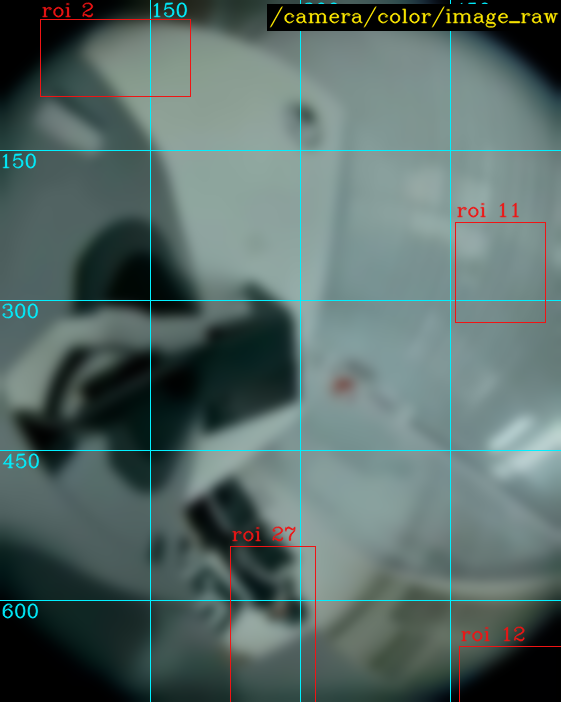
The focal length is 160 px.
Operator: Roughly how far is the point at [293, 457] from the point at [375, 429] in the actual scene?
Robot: About 746 mm
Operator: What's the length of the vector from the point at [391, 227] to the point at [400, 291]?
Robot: About 103 mm
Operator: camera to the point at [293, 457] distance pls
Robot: About 947 mm
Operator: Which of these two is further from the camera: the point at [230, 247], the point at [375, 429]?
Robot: The point at [375, 429]
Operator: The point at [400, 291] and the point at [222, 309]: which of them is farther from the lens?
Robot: The point at [400, 291]
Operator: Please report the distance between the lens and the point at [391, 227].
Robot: About 190 mm
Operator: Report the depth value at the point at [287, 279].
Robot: About 230 mm
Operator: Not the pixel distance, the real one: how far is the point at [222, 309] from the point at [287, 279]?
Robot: About 107 mm
